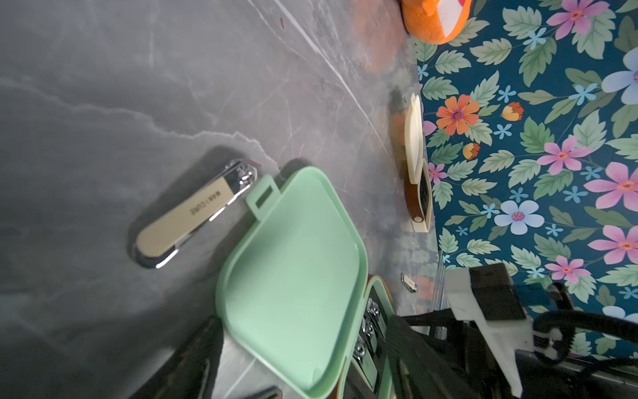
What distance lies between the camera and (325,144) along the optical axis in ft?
0.552

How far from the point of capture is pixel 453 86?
53.8 cm

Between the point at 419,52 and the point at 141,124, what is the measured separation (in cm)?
65.6

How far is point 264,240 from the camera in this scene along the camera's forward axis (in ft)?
0.386

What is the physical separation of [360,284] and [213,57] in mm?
178

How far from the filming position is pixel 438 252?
1.922 feet

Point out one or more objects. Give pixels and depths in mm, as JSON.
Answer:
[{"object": "cream clipper", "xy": [197, 210], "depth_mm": 90}]

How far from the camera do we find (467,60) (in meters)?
0.509

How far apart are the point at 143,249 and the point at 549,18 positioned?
0.716m

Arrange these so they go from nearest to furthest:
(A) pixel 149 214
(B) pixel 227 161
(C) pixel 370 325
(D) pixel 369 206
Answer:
(A) pixel 149 214, (B) pixel 227 161, (C) pixel 370 325, (D) pixel 369 206

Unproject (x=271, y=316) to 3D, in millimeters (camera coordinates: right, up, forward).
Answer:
(-19, -57, 118)

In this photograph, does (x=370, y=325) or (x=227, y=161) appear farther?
(x=370, y=325)

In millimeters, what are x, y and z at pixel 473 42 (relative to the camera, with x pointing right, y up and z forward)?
(369, 330, 494)

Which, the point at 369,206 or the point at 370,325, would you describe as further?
the point at 369,206

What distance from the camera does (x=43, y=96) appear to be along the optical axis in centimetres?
6.0

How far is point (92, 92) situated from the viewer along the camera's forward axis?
0.068 m

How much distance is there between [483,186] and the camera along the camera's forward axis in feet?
1.870

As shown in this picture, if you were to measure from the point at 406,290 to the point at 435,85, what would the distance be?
0.490m
